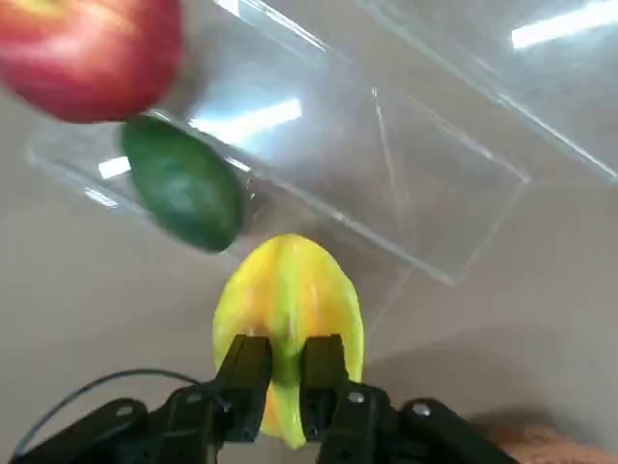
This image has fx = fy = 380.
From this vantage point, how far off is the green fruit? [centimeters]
21.7
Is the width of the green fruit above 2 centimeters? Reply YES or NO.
YES
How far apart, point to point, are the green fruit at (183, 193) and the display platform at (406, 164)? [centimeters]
17.8
